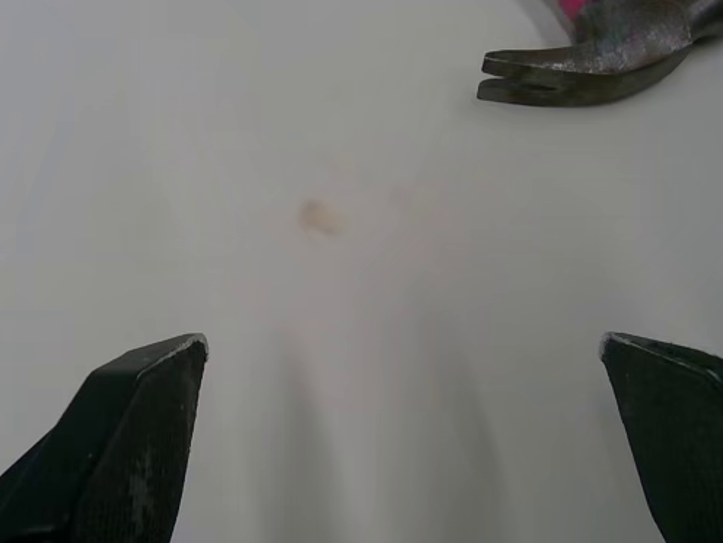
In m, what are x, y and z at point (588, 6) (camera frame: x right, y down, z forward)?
(0.062, -0.072, 0.158)

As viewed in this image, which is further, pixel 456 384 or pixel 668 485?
pixel 456 384

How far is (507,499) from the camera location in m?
0.135

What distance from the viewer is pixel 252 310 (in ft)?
0.510

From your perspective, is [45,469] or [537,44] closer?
[45,469]

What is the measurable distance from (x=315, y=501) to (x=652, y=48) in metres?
0.147

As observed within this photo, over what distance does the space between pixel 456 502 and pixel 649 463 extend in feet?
0.202

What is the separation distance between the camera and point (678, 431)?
7.8cm

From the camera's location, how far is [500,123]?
0.163m

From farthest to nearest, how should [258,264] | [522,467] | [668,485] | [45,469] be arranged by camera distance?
[258,264], [522,467], [668,485], [45,469]

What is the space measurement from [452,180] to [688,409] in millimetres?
96

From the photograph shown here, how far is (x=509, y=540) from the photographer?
0.133 metres

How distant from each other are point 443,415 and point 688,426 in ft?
0.238

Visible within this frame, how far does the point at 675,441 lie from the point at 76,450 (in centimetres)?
7.7

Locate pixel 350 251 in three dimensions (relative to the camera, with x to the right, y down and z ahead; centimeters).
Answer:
(-0.3, -0.5, 15.7)

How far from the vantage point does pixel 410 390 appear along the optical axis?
0.145 meters

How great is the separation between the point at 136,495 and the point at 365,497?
83 mm

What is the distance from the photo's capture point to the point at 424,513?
13.8 centimetres

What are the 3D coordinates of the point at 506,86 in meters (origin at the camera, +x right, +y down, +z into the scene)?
(0.041, -0.052, 0.165)

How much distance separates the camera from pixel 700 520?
73 millimetres

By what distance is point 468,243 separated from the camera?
154 mm

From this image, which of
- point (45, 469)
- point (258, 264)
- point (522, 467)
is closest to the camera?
point (45, 469)
